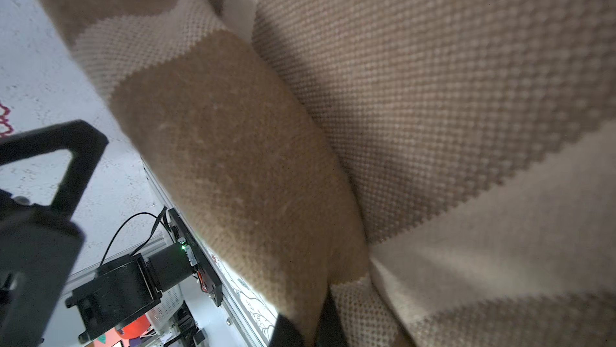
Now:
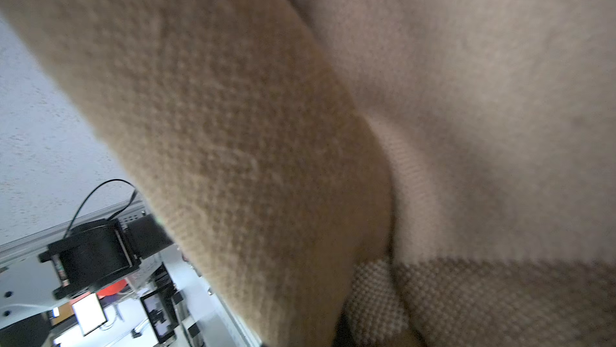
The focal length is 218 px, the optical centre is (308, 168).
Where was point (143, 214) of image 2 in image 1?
[164, 246]
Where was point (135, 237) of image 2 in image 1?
[156, 270]
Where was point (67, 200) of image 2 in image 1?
[96, 242]
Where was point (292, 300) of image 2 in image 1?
moved
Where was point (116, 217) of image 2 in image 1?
[139, 252]
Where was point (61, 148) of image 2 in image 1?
[92, 192]
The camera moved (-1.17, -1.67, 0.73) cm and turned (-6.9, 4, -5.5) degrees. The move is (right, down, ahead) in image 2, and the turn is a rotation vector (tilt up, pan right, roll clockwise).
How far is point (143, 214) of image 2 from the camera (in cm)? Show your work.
Same point in image 1: (164, 246)
Lens distortion: small
With the camera's turn undone = (164, 246) rotated by (6.9, -4, 5.5) degrees = (140, 206)
Disparity in y = 206 - 214 = -8 px, too small to triangulate
Depth ≈ 35.0 cm
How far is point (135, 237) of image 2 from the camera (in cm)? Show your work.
Same point in image 1: (156, 270)
Lens distortion: small, but non-square pixels can throw off triangulation
Depth ≈ 33.0 cm
